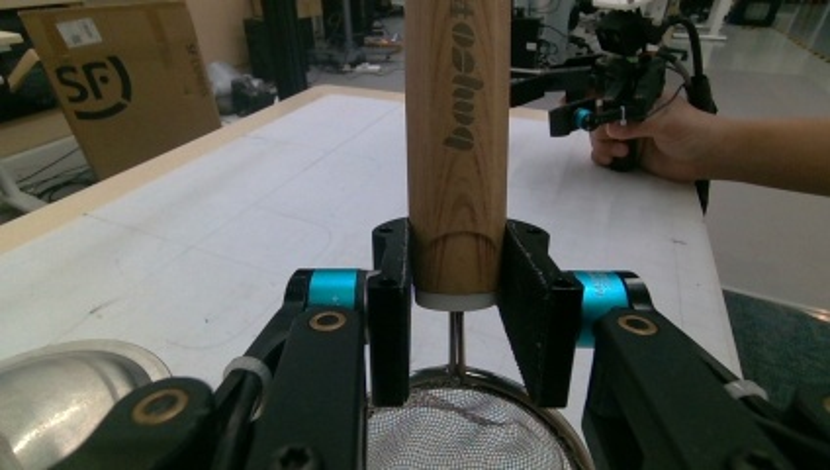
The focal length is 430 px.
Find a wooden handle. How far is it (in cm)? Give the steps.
Pixel: (457, 147)
Edge pixels: (408, 154), (507, 154)
Span in the image = 507 - 408 = 99 px
Physical span ~ 2.3 cm
Distance = focal length * physical span / span in the image = 430 * 2.3 / 99 = 10.0 cm
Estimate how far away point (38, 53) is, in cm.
144.1
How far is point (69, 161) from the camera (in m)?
2.05
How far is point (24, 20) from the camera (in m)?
1.39
